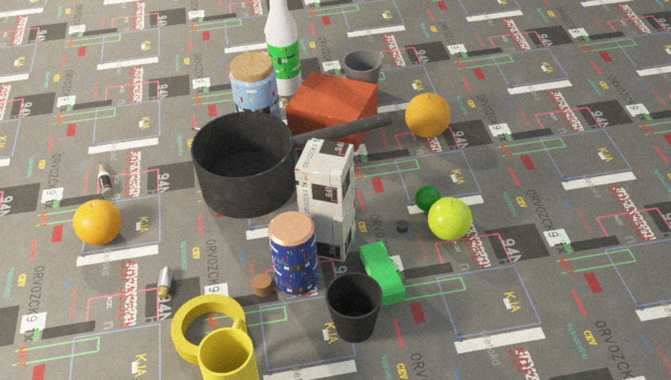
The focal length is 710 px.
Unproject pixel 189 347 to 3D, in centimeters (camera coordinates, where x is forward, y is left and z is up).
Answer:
(99.0, 20.2, -21.8)

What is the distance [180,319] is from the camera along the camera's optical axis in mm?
1024

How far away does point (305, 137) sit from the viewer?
3.886ft

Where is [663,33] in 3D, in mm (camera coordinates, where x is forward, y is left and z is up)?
(1532, -703, 335)

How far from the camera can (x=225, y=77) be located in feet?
4.85

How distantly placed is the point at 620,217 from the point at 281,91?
671mm

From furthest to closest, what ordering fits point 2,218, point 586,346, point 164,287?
1. point 2,218
2. point 164,287
3. point 586,346

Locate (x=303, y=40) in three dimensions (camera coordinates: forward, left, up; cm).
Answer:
(156.2, 7.0, 32.6)

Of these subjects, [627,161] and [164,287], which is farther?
[627,161]

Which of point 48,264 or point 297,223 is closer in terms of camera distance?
point 297,223

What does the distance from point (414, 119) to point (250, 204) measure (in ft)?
1.10

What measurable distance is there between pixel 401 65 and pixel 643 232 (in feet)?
1.95

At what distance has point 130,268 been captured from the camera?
112.5cm

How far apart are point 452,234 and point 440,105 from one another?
0.28m

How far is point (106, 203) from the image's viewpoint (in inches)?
45.00

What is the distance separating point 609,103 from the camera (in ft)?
4.50

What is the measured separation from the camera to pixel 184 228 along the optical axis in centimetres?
118.1

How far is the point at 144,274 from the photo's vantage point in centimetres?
111.6

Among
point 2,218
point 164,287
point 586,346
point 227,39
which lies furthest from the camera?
point 227,39

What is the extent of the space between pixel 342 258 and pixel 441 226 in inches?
6.38

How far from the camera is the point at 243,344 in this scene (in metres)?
0.93

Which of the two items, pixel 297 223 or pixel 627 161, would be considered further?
pixel 627 161

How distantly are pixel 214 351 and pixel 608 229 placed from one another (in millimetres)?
650
